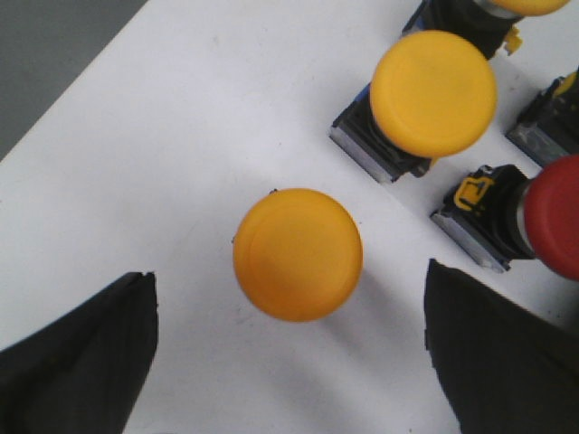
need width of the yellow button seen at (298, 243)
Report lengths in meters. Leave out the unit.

0.037

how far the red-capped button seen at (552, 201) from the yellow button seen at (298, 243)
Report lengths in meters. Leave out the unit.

0.076

